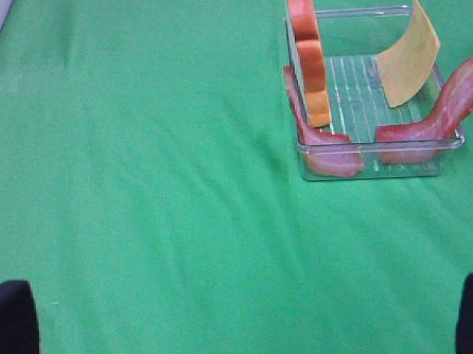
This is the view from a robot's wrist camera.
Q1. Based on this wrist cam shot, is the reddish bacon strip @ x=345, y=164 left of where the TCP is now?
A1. No

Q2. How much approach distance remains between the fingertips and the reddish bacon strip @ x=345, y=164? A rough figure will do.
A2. Approx. 0.32 meters

